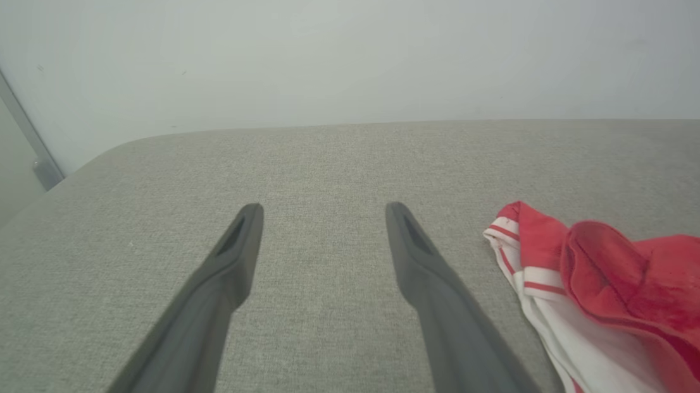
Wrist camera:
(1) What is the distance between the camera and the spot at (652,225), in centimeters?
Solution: 24
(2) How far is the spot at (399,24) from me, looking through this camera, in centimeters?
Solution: 54
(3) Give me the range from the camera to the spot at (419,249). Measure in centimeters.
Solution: 8
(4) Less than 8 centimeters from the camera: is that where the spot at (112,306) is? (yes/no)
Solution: no
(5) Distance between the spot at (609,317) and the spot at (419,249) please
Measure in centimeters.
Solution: 13
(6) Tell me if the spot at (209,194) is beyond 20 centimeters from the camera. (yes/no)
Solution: yes
